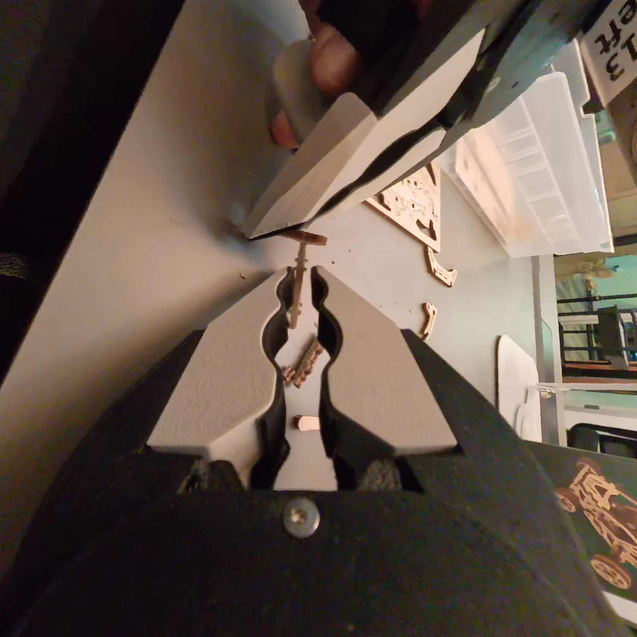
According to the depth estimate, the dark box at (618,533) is 0.256m from the camera.
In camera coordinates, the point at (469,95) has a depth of 0.130m.
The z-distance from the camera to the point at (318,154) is 0.107m.
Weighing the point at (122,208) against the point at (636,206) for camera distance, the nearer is the point at (122,208).
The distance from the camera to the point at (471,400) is 0.077m.
